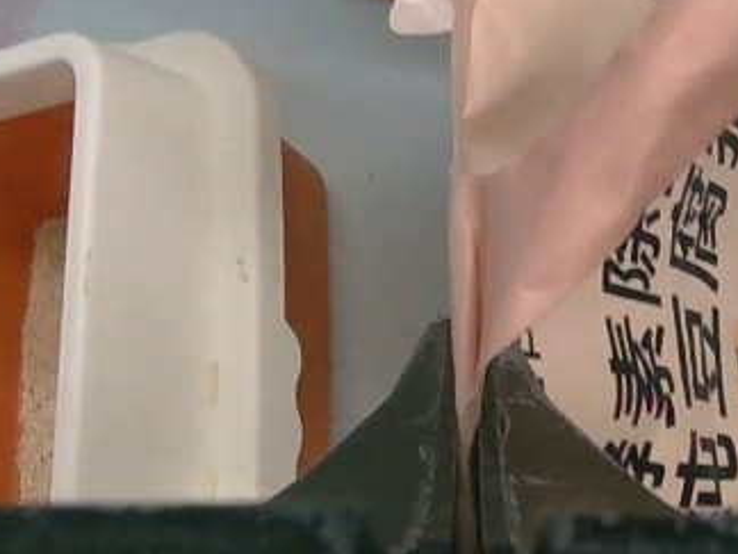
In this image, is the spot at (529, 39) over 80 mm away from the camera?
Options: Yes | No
Yes
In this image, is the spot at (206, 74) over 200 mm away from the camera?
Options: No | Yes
Yes
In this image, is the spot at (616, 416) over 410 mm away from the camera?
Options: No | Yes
No
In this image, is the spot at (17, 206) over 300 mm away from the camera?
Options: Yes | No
Yes
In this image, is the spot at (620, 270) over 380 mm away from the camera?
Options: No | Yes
No
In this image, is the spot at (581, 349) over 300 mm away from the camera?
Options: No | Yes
No
